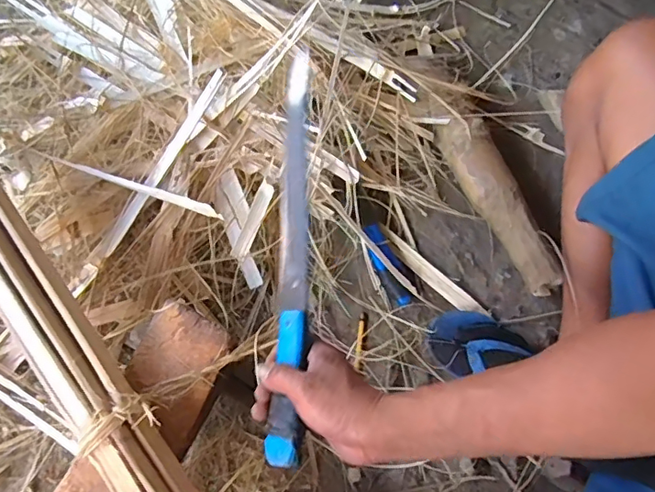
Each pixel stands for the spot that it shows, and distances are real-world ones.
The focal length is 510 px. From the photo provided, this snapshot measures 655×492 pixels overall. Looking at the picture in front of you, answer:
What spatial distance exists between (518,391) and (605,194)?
0.21m

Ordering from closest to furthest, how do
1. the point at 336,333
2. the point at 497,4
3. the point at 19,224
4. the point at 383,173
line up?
the point at 19,224 → the point at 336,333 → the point at 383,173 → the point at 497,4

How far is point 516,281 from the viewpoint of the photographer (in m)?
0.76

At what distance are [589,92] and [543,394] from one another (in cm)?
30.4

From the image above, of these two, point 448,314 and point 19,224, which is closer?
point 19,224

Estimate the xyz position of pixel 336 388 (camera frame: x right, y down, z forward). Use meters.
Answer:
(0.007, 0.112, 0.403)

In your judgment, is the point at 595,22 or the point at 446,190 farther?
the point at 595,22

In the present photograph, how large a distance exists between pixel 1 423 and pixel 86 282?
211mm

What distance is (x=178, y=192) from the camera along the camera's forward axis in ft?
2.31

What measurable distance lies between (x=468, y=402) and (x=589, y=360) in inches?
3.34

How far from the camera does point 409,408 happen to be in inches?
14.88

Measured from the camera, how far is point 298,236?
484mm

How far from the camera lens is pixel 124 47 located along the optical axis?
853 millimetres

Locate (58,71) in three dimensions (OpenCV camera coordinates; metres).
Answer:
(-0.440, -0.286, 0.840)

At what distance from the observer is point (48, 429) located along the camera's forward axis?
0.60m

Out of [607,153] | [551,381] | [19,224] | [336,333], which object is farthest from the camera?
[336,333]

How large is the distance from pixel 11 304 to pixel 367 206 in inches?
18.56

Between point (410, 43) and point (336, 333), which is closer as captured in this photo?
point (336, 333)

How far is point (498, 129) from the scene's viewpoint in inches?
34.16

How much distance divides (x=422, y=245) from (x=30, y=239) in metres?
0.52

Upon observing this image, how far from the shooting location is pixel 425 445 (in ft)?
1.22

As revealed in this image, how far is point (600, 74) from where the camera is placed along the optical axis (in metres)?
0.48

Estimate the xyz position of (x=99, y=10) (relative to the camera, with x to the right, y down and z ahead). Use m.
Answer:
(-0.386, -0.398, 0.870)
